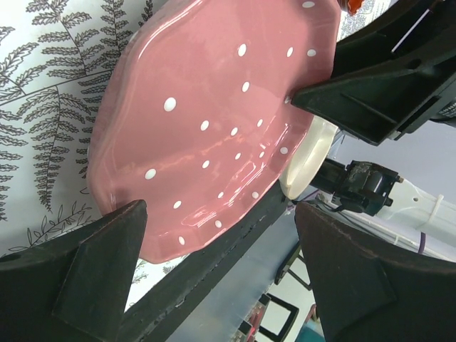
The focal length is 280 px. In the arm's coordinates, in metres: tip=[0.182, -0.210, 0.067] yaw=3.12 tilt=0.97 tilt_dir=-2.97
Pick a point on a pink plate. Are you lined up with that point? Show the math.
Pink plate: pixel (198, 130)
Where the gripper would land if lowered straight down: (164, 178)
Offset right in the image ≈ 0.027 m
Offset up in the image ≈ 0.022 m
Image right, in the arm's axes = (cos(yaw), sin(yaw)) = (cos(3.12), sin(3.12)) = (-1.000, 0.022)
Image up, in the arm's axes = (-sin(yaw), cos(yaw)) = (-0.022, -1.000)
Move = offset right × image right + offset up × image up = 0.027 × (-1.000, 0.022) + 0.022 × (-0.022, -1.000) = (-0.027, -0.021) m
New position = tip + move = (0.182, -0.210) + (-0.027, -0.021) = (0.155, -0.231) m
Length of the move = √((-0.027)² + (-0.021)²) = 0.034 m
Lined up (within 0.02 m)? 0.034 ≥ 0.02, so no
